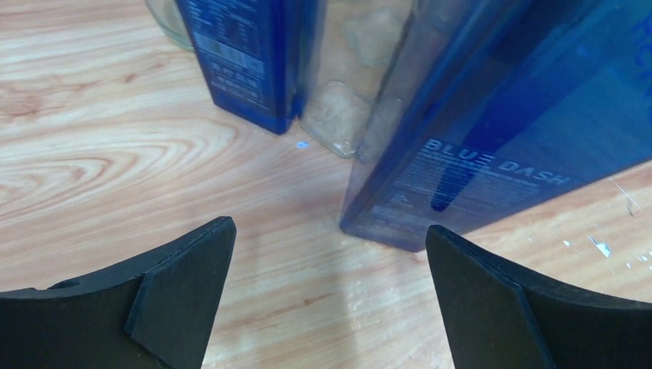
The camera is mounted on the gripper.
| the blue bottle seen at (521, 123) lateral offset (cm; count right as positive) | 5 |
